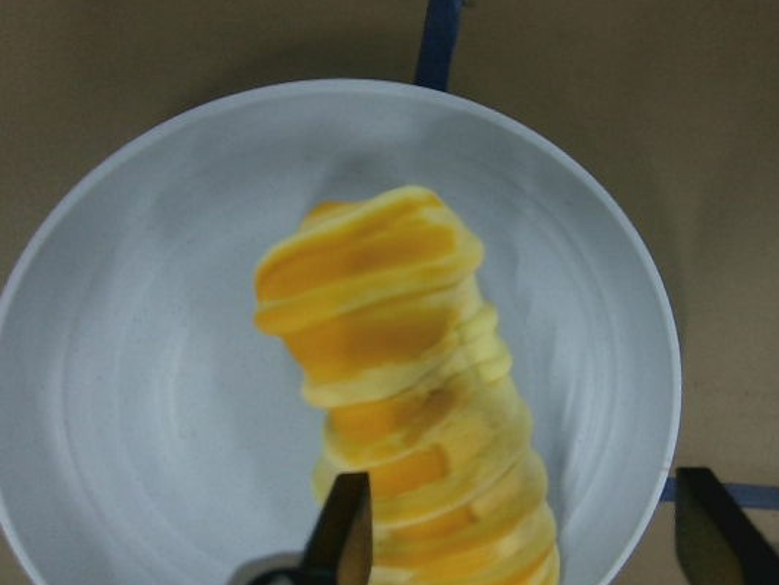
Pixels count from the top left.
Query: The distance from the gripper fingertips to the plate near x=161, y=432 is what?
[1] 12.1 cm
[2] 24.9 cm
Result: 1
